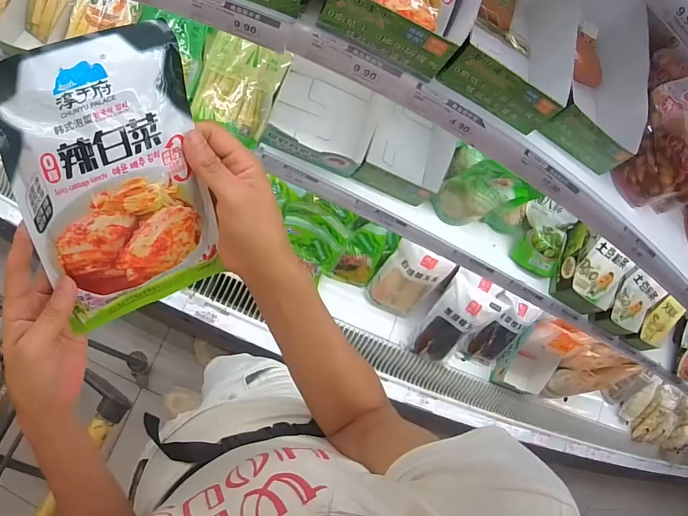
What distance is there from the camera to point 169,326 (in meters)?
1.36

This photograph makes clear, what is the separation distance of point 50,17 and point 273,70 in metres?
0.43

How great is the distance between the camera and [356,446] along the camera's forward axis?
14.63 inches

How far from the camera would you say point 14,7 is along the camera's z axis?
519 mm

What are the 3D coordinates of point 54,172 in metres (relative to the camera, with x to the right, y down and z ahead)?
(-0.178, -0.052, 0.221)

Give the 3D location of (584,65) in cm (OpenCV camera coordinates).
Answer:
(38.2, -26.2, 53.0)

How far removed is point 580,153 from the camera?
491 millimetres

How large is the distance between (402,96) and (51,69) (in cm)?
34.5

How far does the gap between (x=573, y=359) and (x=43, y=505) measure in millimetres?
1240

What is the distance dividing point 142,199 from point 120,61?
0.10m

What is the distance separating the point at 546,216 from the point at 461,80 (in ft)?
1.59

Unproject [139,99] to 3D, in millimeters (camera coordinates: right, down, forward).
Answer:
(-128, -102, 241)

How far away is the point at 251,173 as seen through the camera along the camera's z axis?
1.005ft

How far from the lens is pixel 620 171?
507mm

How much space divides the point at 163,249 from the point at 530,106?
398 mm

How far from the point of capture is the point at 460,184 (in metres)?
0.69

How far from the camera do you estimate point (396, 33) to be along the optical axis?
37.1 cm

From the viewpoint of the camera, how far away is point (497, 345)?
115.2 cm
